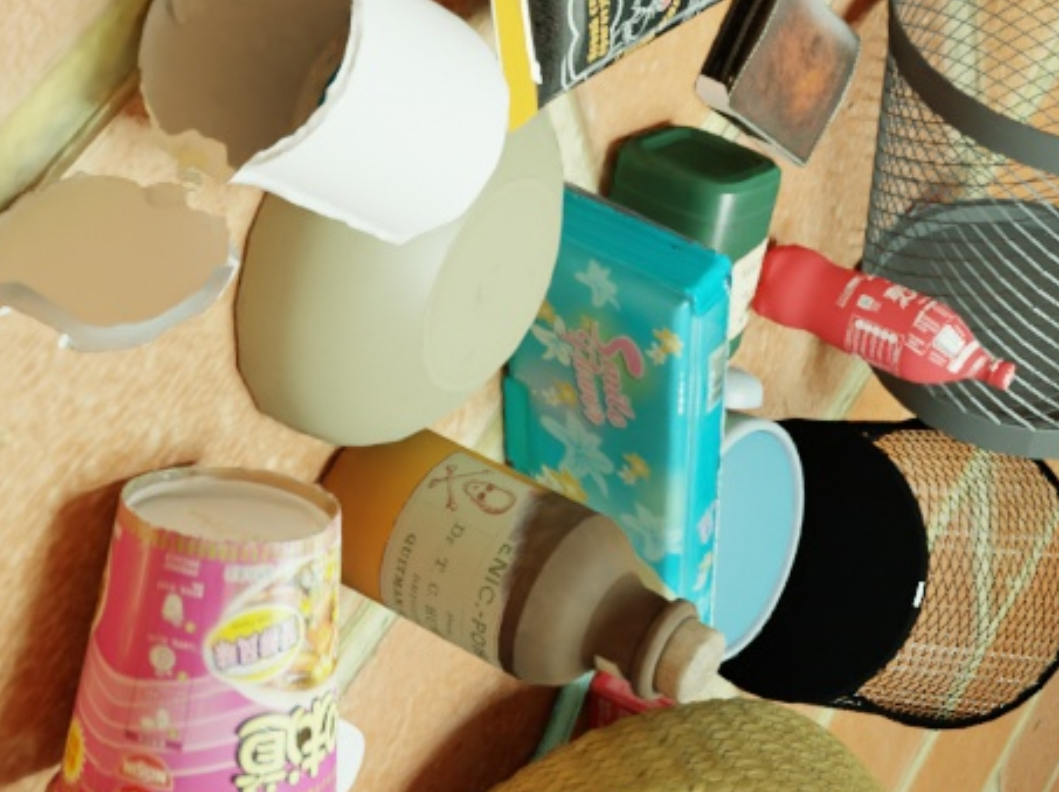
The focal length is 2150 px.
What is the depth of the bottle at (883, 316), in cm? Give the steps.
Edge pixels: (759, 277), (1015, 379)
Actual span ≈ 13.6 cm
Span in pixels = √((1015 - 759)² + (379 - 277)²) = 276 px
Distance from the camera = focal length × actual span / span in pixels = 2150 × 13.6 / 276 = 105.9 cm
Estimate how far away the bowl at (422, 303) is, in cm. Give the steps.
Edge pixels: (235, 281), (550, 281)
Actual span ≈ 11.1 cm
Span in pixels = 550 - 235 = 315 px
Distance from the camera = focal length × actual span / span in pixels = 2150 × 11.1 / 315 = 75.8 cm
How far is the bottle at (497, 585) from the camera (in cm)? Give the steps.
Edge pixels: (322, 470), (716, 681)
Actual span ≈ 16.5 cm
Span in pixels = √((716 - 322)² + (681 - 470)²) = 447 px
Distance from the camera = focal length × actual span / span in pixels = 2150 × 16.5 / 447 = 79.4 cm
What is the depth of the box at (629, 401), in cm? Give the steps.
Edge pixels: (567, 189), (709, 615)
Actual span ≈ 18.8 cm
Span in pixels = √((709 - 567)² + (615 - 189)²) = 449 px
Distance from the camera = focal length × actual span / span in pixels = 2150 × 18.8 / 449 = 90.0 cm
